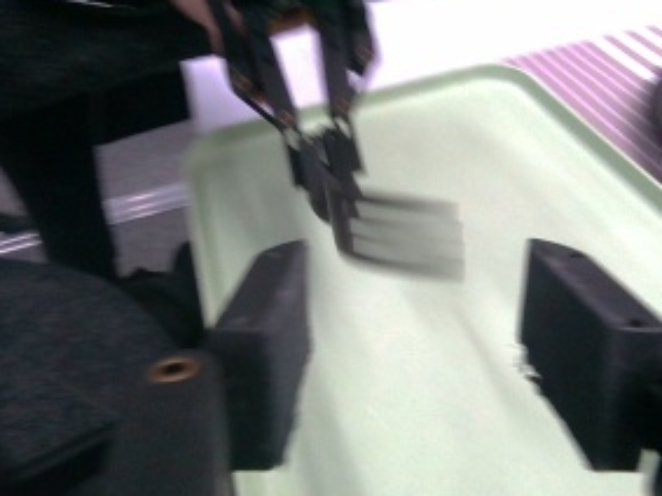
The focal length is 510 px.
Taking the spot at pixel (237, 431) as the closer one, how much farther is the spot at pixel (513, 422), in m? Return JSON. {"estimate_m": 0.139}
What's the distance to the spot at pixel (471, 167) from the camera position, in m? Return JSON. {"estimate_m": 0.332}
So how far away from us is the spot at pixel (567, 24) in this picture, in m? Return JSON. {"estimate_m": 0.447}
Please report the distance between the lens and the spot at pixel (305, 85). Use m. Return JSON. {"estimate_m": 0.425}
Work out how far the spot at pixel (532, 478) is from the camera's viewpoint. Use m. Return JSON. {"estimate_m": 0.200}
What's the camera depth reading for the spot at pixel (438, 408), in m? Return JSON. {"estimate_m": 0.226}
